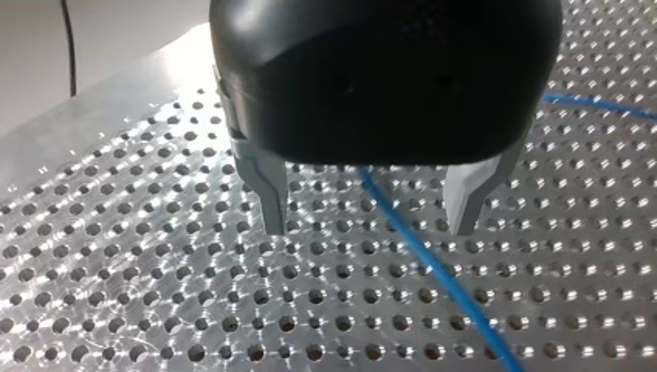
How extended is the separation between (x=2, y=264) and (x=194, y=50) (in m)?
0.20

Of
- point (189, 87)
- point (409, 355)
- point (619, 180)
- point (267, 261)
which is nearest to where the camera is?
point (409, 355)

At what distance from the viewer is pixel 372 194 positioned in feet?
0.92

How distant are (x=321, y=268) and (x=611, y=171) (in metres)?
0.18

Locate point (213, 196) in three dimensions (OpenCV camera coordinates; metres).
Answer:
(-0.072, -0.003, 0.281)

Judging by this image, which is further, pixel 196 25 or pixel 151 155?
pixel 196 25

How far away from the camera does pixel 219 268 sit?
0.25 meters

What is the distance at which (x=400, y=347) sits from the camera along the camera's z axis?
0.23 m

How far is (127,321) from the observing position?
238 millimetres

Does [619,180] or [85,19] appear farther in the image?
[85,19]

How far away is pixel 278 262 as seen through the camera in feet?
0.83

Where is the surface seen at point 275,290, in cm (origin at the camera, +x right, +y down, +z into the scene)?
(-3.1, 4.7, 24.6)

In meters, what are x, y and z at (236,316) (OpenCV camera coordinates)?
(-0.049, 0.059, 0.238)

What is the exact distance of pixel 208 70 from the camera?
1.136 ft

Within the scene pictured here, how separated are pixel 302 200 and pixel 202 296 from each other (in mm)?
78

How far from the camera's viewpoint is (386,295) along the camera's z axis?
0.796 ft

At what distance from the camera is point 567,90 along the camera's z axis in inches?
12.78

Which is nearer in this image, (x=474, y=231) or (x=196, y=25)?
(x=474, y=231)

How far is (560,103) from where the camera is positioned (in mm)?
318

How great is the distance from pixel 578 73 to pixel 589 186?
0.332 ft

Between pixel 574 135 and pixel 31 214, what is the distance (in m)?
0.33

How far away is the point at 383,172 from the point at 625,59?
20.6cm

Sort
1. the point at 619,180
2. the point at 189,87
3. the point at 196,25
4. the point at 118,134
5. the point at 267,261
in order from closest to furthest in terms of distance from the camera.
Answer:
the point at 267,261, the point at 619,180, the point at 118,134, the point at 189,87, the point at 196,25
